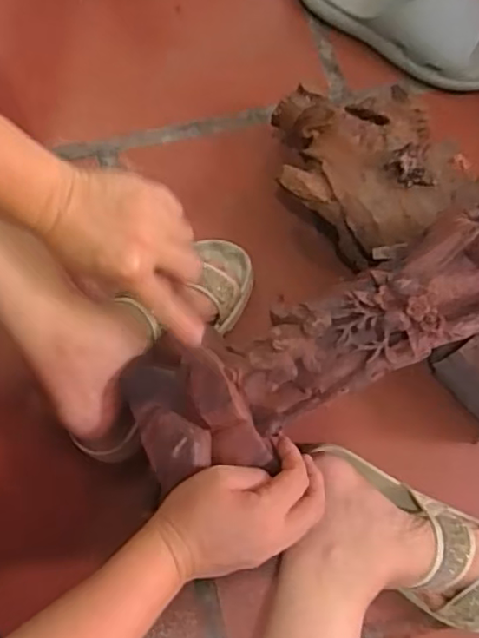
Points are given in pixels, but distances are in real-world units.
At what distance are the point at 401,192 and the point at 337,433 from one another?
0.220 metres

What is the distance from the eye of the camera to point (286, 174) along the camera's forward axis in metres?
0.561

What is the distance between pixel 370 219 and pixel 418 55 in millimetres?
241

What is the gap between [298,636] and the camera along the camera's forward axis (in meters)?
0.387

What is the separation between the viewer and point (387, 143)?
56.2cm

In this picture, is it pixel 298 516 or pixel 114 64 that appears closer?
pixel 298 516

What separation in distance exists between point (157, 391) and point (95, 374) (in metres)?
0.051

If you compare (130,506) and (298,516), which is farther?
(130,506)

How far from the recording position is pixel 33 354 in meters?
0.451

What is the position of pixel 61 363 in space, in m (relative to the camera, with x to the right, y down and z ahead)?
(-0.137, 0.035, 0.455)

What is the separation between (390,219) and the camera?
537 mm

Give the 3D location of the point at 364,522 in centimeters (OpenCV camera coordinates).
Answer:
(9.0, 14.9, 43.7)

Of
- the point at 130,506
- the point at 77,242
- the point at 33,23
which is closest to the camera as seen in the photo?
the point at 77,242

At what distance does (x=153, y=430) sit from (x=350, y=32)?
492 mm

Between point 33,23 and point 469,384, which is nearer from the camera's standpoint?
point 469,384

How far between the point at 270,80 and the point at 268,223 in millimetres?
165

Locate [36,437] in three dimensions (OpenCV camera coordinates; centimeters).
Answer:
(-18.7, 10.9, 53.6)

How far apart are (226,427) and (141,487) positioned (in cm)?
13.2

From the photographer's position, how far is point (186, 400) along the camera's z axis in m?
0.451

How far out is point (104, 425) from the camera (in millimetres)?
477

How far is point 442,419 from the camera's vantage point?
0.573 m

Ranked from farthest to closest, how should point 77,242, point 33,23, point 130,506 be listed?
1. point 33,23
2. point 130,506
3. point 77,242

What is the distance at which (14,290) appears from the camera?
1.447ft
